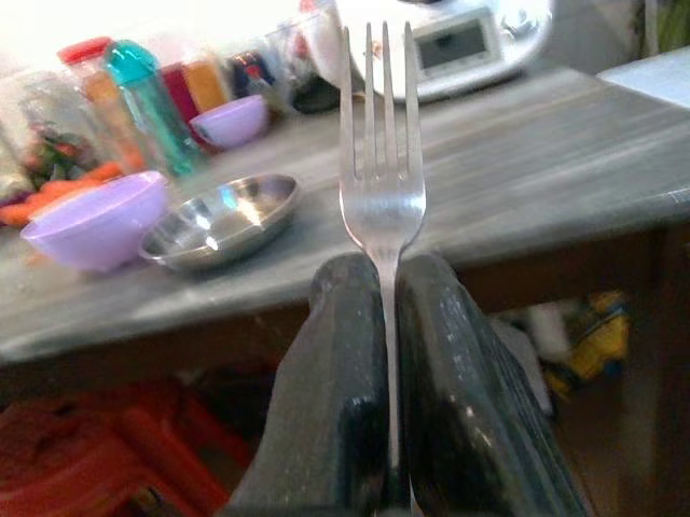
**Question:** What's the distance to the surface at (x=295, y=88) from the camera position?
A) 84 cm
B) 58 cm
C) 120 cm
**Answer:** A)

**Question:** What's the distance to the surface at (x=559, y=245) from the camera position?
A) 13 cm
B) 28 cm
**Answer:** B)

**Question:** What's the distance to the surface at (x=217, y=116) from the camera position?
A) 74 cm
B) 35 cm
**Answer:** A)

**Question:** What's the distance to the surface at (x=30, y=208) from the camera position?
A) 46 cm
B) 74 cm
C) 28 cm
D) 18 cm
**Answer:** B)

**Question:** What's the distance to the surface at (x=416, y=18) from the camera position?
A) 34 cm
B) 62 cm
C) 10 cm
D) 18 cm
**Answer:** B)

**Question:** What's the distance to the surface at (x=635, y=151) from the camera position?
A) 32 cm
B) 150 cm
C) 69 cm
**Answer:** A)

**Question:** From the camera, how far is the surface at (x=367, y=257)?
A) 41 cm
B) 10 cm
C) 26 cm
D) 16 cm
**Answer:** B)

